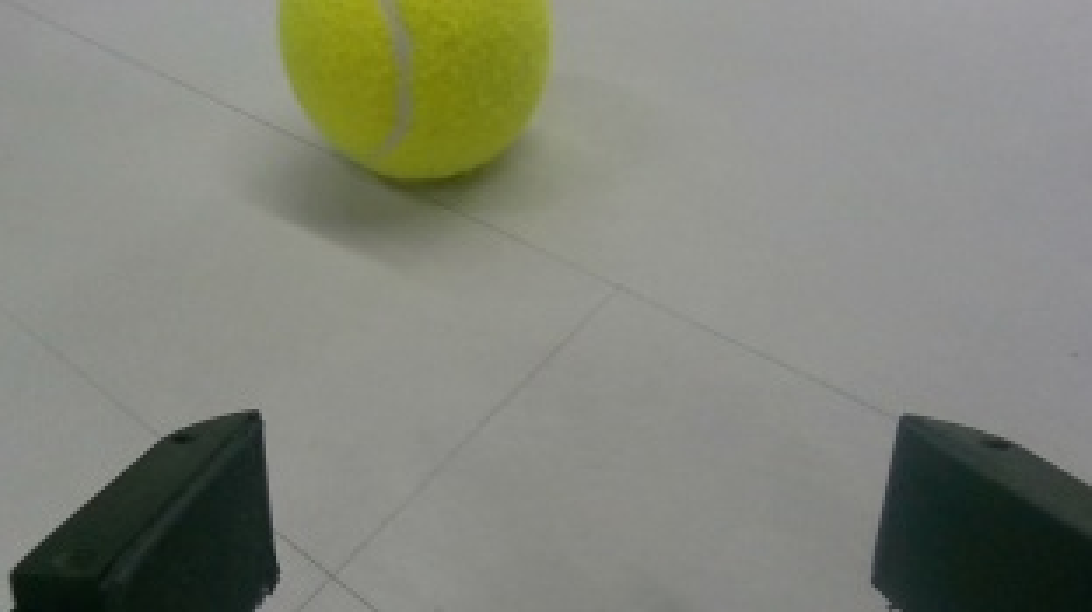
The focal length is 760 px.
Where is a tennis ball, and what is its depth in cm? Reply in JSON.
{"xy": [414, 78], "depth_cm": 16.3}
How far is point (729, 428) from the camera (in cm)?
15.3
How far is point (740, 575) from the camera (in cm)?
13.3
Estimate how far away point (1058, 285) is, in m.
0.173
